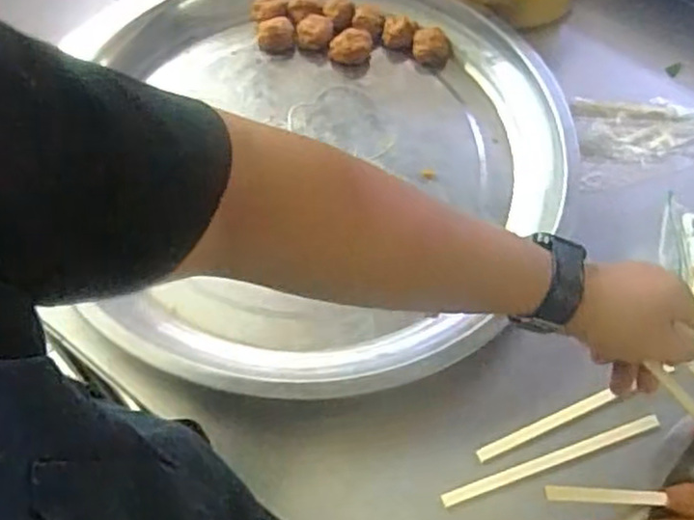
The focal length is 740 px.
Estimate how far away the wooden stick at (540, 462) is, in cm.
55.3
